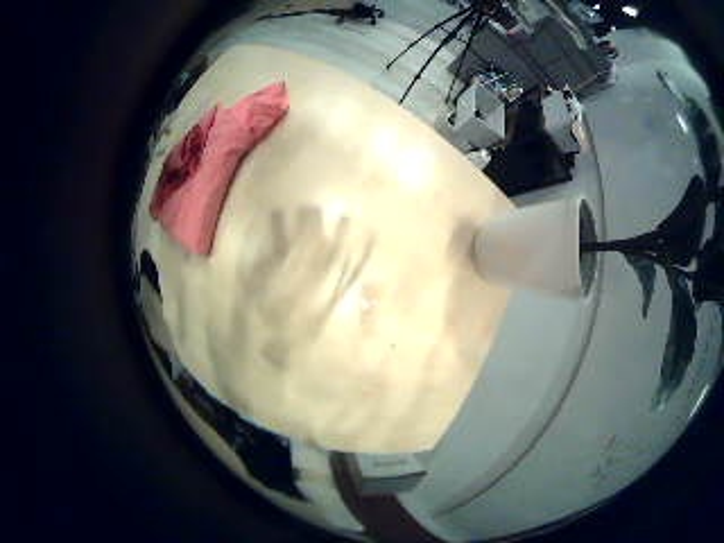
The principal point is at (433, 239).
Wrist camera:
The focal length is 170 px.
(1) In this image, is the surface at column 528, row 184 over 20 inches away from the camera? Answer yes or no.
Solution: yes
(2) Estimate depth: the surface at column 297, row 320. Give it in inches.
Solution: Estimated at 7.7 inches.
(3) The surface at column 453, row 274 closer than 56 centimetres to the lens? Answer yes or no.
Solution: yes
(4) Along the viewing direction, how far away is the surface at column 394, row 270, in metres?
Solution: It's about 0.275 metres away.
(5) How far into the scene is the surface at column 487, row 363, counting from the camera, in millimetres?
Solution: 758 millimetres from the camera.
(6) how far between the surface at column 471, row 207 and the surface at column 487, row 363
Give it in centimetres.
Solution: It's about 85.7 centimetres.
